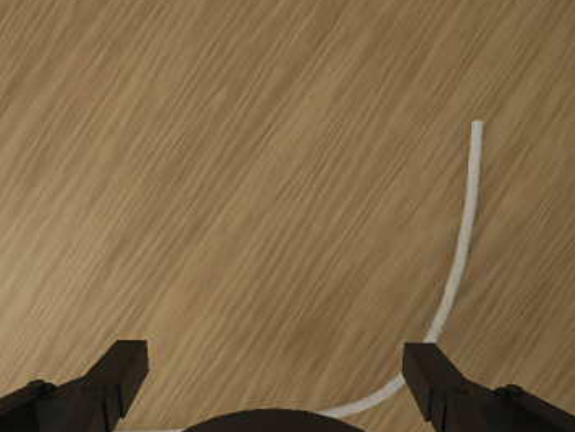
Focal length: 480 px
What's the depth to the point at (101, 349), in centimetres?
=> 22.5 centimetres
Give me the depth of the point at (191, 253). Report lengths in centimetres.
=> 23.1 centimetres
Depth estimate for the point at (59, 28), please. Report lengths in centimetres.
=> 22.7 centimetres
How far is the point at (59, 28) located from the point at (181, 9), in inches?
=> 2.2 inches
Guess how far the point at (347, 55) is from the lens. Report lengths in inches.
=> 9.5 inches
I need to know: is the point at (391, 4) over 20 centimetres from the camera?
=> Yes
